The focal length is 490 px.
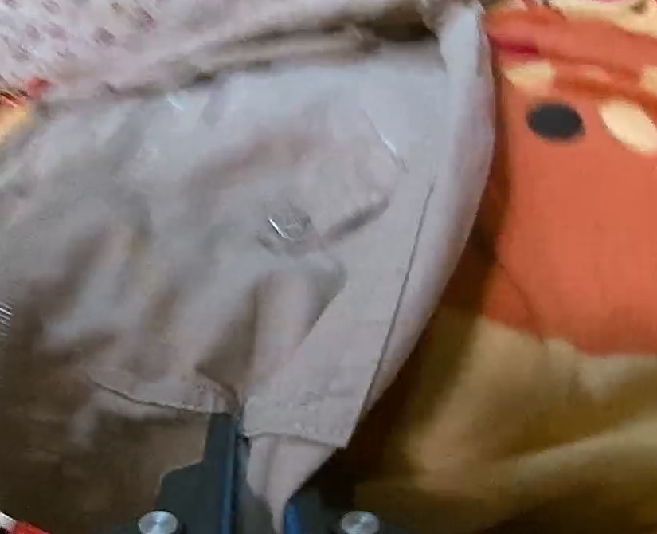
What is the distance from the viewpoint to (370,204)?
0.623 feet

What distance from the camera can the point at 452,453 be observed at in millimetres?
127

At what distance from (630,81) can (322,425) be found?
0.233 meters

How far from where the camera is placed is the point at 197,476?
0.090 meters

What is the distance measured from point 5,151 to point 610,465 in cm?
47.2

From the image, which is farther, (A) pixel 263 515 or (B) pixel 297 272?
(B) pixel 297 272

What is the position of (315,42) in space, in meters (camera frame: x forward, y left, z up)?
(0.292, 0.004, 0.145)

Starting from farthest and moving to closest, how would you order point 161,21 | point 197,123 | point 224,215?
1. point 161,21
2. point 197,123
3. point 224,215

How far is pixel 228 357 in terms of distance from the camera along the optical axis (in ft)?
0.501

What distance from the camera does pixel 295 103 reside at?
256mm

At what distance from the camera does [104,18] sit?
0.581 meters

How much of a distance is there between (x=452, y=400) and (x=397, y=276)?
0.130ft

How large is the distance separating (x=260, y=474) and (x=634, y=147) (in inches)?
7.75

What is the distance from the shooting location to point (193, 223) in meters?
0.206

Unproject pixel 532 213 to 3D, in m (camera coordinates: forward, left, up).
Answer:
(0.173, -0.078, 0.021)

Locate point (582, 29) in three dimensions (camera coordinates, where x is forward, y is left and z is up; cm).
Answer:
(28.5, -18.7, 16.9)

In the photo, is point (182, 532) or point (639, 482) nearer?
point (182, 532)

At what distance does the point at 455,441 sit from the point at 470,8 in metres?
0.243

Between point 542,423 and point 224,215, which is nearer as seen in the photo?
point 542,423

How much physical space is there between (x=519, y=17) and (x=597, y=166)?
0.199 m

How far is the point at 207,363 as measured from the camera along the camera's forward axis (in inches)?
5.97

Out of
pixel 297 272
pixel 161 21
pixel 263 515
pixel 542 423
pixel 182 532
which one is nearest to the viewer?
pixel 182 532

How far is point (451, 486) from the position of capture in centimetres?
12.1
